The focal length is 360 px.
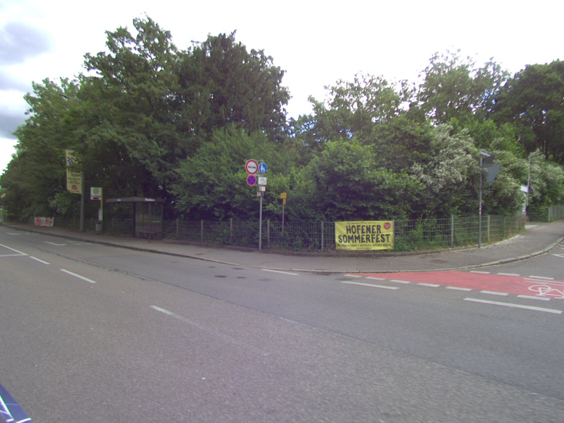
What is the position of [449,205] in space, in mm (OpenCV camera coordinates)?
(6276, -233, 13556)

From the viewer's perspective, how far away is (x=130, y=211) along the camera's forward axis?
26.8 metres

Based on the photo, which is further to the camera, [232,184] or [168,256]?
[232,184]

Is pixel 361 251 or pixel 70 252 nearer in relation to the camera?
pixel 361 251

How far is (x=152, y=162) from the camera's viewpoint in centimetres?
1984

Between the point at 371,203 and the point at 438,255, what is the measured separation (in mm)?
2788

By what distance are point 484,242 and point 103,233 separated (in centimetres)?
2572

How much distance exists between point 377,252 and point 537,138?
35101 millimetres

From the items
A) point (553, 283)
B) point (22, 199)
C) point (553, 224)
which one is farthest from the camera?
point (22, 199)

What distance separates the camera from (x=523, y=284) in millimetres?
8029

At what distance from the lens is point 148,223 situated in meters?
24.2

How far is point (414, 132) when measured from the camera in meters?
13.8

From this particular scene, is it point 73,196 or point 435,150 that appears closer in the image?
point 435,150

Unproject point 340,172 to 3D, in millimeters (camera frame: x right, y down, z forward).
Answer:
(2040, -1321, 12560)

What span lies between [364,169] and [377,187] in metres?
0.89

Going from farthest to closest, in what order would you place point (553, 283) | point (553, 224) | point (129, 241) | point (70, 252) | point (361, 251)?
point (553, 224) > point (129, 241) > point (70, 252) > point (361, 251) > point (553, 283)

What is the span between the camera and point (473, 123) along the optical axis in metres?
20.9

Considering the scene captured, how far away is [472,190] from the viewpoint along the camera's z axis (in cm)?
1432

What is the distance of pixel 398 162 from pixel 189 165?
10497 mm

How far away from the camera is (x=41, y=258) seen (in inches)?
520

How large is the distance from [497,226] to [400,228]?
5.40 meters

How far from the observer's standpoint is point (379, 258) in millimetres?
12057

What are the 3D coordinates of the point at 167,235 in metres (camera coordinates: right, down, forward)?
(-6.66, 1.33, 21.00)
